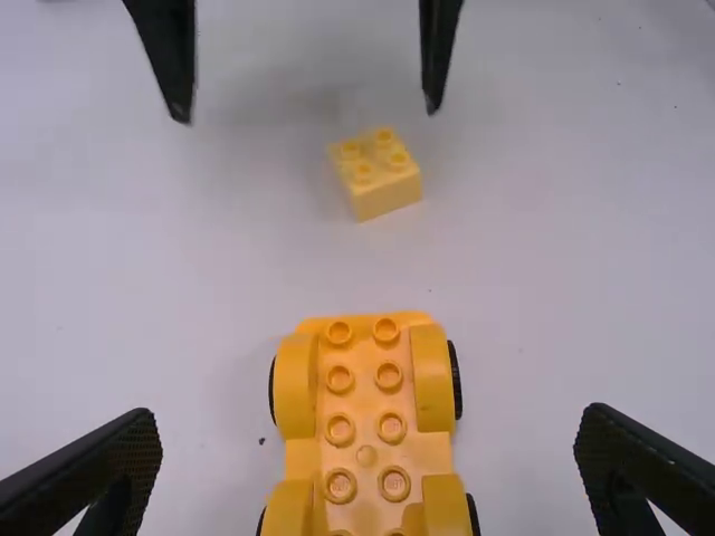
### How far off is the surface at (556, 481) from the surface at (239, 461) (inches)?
about 4.2 inches

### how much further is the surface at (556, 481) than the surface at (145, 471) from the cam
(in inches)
about 2.0 inches

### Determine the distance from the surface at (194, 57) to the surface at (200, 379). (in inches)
about 5.0 inches

